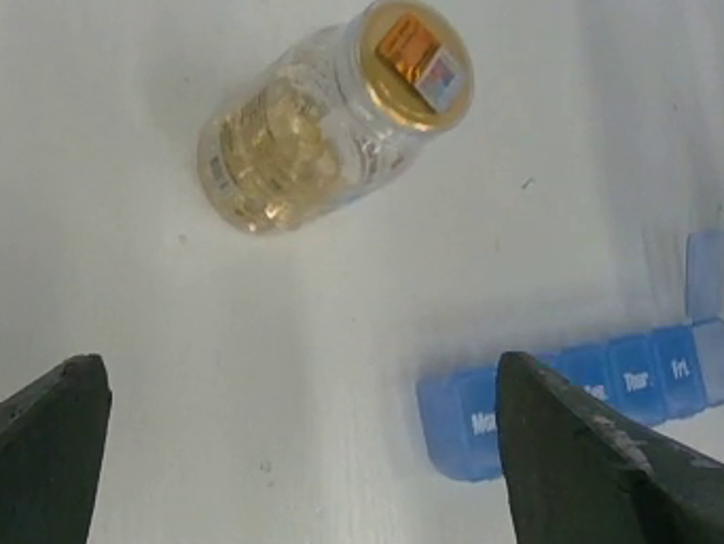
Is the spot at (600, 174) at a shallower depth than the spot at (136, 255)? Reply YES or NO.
NO

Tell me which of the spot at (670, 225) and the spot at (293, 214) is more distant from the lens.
spot at (670, 225)

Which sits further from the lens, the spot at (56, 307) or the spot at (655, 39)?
spot at (655, 39)

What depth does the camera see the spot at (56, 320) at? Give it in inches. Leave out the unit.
10

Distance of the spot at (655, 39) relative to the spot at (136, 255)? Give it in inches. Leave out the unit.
12

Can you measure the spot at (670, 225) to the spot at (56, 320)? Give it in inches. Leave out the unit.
12

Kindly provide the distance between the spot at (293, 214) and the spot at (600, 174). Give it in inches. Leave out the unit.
7

